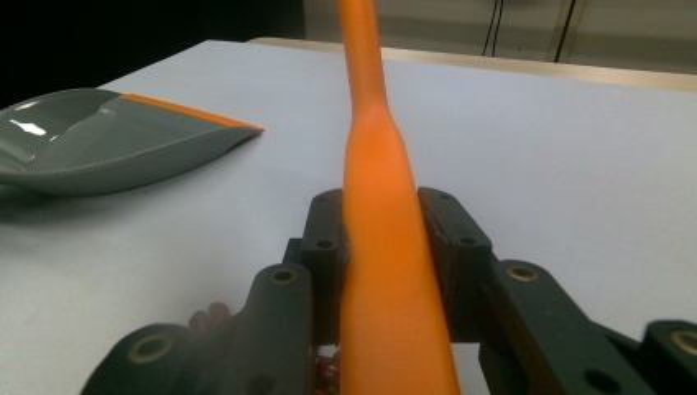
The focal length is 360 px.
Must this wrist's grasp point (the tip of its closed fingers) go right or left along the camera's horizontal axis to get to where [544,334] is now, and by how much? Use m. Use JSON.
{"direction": "right", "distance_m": 0.020}

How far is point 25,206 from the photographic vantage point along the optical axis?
0.227m

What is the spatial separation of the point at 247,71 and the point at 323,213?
13.69 inches

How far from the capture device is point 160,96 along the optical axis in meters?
0.355

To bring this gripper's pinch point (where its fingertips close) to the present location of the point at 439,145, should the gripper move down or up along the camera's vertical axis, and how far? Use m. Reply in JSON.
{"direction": "up", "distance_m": 0.042}

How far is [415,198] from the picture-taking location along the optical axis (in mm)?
95

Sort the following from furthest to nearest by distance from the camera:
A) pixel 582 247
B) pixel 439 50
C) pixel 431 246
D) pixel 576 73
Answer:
pixel 439 50 > pixel 576 73 > pixel 582 247 > pixel 431 246

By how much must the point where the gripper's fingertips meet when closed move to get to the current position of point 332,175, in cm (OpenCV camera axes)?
(-1.8, -2.0, 11.7)

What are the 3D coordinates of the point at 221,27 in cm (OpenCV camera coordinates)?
(-33.3, -44.5, 93.3)

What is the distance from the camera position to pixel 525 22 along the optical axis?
1208 millimetres

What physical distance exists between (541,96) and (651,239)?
163mm

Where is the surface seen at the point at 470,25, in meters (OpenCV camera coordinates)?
(0.441, -0.614, 1.275)

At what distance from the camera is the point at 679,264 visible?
0.157m

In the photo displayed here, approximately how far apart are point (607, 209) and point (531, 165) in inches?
1.95

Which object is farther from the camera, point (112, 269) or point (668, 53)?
point (668, 53)

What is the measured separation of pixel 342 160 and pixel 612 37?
51.83 inches

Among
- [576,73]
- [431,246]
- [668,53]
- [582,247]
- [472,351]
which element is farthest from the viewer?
[668,53]

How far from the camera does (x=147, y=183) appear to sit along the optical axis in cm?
23.3

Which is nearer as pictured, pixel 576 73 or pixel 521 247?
pixel 521 247

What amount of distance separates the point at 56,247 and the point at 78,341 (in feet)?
0.239

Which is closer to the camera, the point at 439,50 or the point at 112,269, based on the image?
the point at 112,269

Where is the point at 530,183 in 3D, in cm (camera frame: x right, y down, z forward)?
(10.7, -0.8, 20.8)

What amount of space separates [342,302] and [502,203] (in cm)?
14.8

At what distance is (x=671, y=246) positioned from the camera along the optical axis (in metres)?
0.166

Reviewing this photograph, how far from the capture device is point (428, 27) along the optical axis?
4.420 feet

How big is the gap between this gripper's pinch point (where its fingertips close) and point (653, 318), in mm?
121

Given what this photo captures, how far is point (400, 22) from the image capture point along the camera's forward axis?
1.391 m
